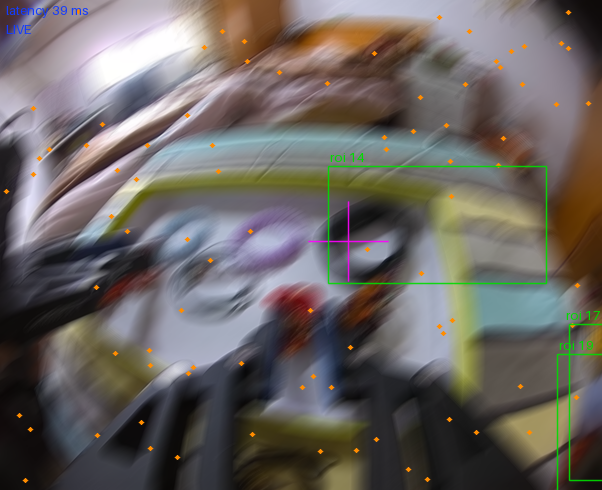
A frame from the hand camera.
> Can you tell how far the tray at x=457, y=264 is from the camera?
The camera is separated from the tray at x=457, y=264 by 0.107 m.
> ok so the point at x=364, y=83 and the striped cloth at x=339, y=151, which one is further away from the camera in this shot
Seen from the camera, of the point at x=364, y=83 and the striped cloth at x=339, y=151 the further one is the point at x=364, y=83.
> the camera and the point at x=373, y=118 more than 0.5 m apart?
Yes
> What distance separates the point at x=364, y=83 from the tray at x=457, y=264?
A straight line from the point at x=364, y=83 to the tray at x=457, y=264 would be 1.069 m long.
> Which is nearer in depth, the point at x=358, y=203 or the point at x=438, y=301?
Looking at the point at x=358, y=203 and the point at x=438, y=301, the camera sits closer to the point at x=438, y=301.
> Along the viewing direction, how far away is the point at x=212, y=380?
From the viewpoint of this photo, the point at x=212, y=380 is 0.062 m away.
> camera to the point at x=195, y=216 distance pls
The point at x=195, y=216 has a depth from the camera of 0.192 m.
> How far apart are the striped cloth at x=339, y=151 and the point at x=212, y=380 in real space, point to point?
distance from the striped cloth at x=339, y=151 to the point at x=212, y=380 is roughly 0.257 m
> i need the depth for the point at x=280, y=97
From the lens, the point at x=280, y=97 is about 0.711 m away.
